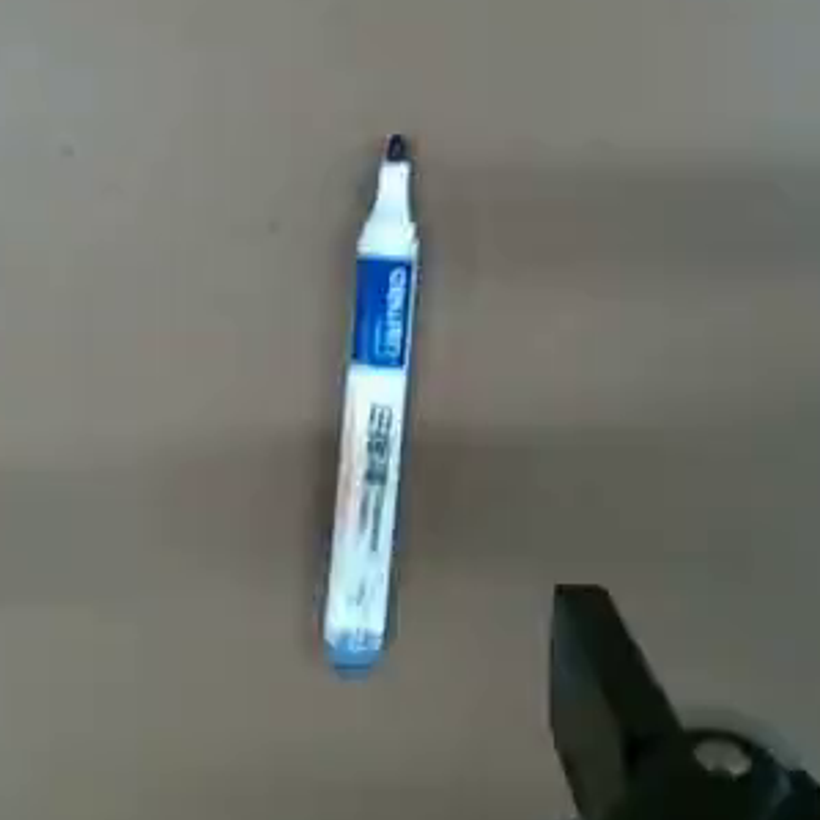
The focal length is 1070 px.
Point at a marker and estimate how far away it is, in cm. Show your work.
Pixel: (368, 412)
Edge pixels: (353, 671), (397, 138)
Span in the image = √((397 − 353)² + (671 − 138)²) = 535 px
True span ≈ 13.9 cm
Distance = focal length × true span ÷ span in the image = 1070 × 13.9 ÷ 535 = 27.8 cm
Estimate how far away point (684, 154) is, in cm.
27.1
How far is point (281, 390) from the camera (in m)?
0.28
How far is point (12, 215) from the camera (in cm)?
27.5
